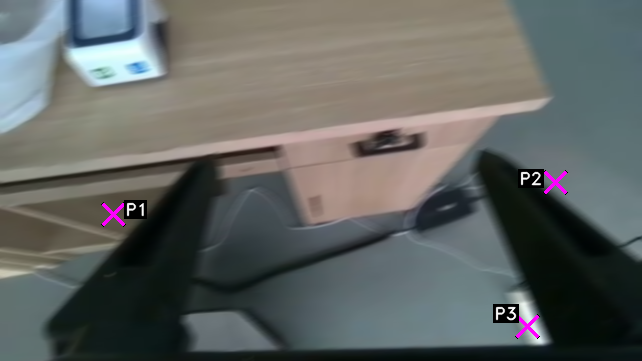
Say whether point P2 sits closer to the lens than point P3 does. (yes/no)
no

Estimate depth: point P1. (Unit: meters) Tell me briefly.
Depth: 0.870 m.

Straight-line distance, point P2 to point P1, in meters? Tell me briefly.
1.393 m

